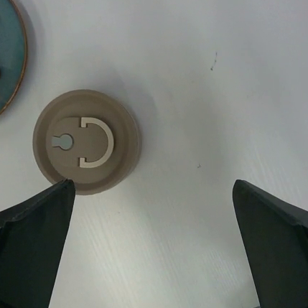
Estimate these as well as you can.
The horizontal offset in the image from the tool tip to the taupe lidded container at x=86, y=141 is 2.8 in to the left.
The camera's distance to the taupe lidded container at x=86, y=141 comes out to 11.9 in.
